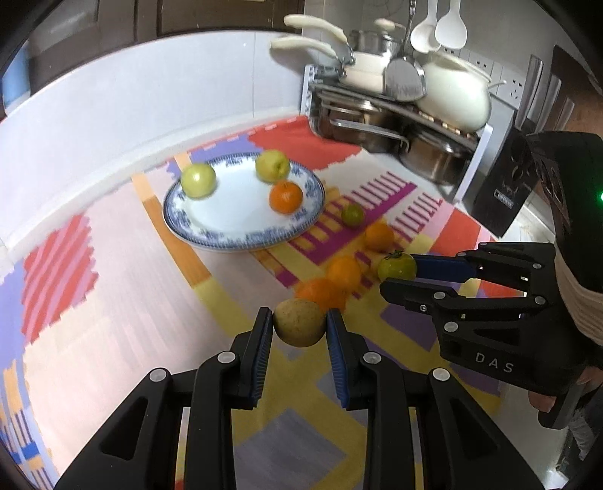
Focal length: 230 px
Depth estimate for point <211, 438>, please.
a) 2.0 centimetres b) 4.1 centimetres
b)
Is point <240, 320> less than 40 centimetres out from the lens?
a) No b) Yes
b)
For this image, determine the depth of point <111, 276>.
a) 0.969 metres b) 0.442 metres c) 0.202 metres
c)
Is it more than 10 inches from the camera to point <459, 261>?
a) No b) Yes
a)
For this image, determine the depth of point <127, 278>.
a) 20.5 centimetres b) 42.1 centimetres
a)
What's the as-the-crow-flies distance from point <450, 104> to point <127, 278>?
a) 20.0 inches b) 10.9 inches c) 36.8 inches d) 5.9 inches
a)
